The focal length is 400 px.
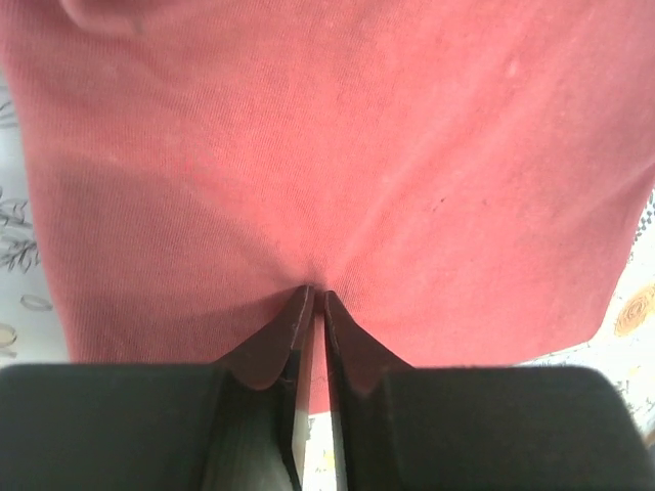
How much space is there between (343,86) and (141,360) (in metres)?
0.111

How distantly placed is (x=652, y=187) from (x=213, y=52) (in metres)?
0.213

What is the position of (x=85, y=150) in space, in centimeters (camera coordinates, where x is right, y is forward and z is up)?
(-6.1, 10.4, 2.6)

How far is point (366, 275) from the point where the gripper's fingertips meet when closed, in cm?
2.2

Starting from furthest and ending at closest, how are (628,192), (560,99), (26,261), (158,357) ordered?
(628,192), (560,99), (158,357), (26,261)

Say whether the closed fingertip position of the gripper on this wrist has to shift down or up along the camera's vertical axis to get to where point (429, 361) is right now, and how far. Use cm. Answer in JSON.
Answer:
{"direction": "down", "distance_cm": 3.4}

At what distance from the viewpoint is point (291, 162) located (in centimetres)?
12.7

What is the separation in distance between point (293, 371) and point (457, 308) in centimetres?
11.5

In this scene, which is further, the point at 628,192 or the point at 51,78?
the point at 628,192

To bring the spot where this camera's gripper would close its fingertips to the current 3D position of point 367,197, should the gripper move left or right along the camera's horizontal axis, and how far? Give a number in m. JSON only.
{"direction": "right", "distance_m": 0.019}

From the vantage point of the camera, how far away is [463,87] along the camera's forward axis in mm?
140

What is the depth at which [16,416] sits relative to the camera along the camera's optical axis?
31 millimetres

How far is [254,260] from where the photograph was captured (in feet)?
0.443

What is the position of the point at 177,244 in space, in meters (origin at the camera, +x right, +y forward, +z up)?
(-0.044, 0.123, 0.001)

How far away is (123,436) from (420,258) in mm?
145

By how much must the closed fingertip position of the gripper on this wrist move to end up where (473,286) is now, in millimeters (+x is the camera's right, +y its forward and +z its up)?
(71, 32, 1)

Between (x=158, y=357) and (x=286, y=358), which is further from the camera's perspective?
(x=158, y=357)

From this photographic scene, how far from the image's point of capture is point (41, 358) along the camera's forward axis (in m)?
0.126

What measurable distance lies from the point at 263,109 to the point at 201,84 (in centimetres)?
1.9

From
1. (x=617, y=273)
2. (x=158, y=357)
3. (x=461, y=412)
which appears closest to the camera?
(x=461, y=412)

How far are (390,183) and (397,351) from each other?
76 millimetres

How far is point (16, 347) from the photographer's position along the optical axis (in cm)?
12.2

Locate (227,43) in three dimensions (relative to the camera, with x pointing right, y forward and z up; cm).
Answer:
(-2.4, 10.5, 5.4)

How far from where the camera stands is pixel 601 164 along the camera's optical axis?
0.177 metres

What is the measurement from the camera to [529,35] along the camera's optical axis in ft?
0.464

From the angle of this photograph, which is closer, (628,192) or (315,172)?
(315,172)

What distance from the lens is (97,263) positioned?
11.6cm
